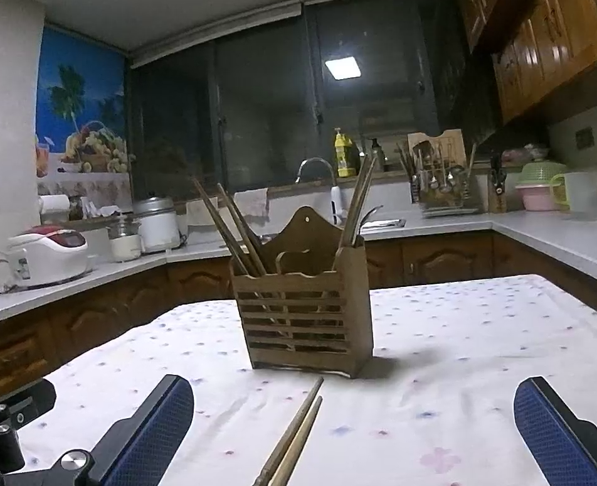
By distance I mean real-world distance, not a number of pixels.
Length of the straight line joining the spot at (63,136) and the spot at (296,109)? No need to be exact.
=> approx 1.4 metres
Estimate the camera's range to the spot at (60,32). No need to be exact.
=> I'd say 1.8 metres.
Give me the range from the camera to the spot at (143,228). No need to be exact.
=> Depth: 1.9 metres.
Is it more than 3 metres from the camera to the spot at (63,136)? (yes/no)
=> No
